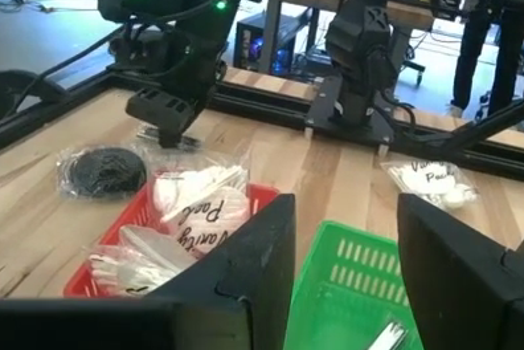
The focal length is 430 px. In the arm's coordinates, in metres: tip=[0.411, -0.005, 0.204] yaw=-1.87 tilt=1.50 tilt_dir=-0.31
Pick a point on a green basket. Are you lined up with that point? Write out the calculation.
Green basket: at (351, 298)
Going straight down, the gripper lands: below the image
Error right in the image ≈ 0.054 m
Error up in the image ≈ 0.181 m
Image right, in the arm's axes = (cos(yaw), sin(yaw)) = (cos(-1.87), sin(-1.87)) = (-0.295, -0.956)
Image up, in the arm's axes = (-sin(yaw), cos(yaw)) = (0.956, -0.295)
Move = error right × image right + error up × image up = 0.054 × (-0.295, -0.956) + 0.181 × (0.956, -0.295) = (0.157, -0.105) m
Target = tip + move = (0.411, -0.005) + (0.157, -0.105) = (0.568, -0.110) m
Length of the move = √(0.157² + (-0.105)²) = 0.189 m
Lined up (within 0.02 m)? 0.189 ≥ 0.02, so no
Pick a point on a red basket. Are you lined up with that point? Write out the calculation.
Red basket: at (80, 288)
Going straight down, the gripper lands: below the image
Error right in the image ≈ -0.132 m
Error up in the image ≈ 0.108 m
Image right, in the arm's axes = (cos(yaw), sin(yaw)) = (cos(-1.87), sin(-1.87)) = (-0.295, -0.956)
Image up, in the arm's axes = (-sin(yaw), cos(yaw)) = (0.956, -0.295)
Move = error right × image right + error up × image up = -0.132 × (-0.295, -0.956) + 0.108 × (0.956, -0.295) = (0.142, 0.094) m
Target = tip + move = (0.411, -0.005) + (0.142, 0.094) = (0.553, 0.089) m
Length of the move = √(0.142² + 0.094²) = 0.170 m
Lined up (within 0.02 m)? 0.170 ≥ 0.02, so no
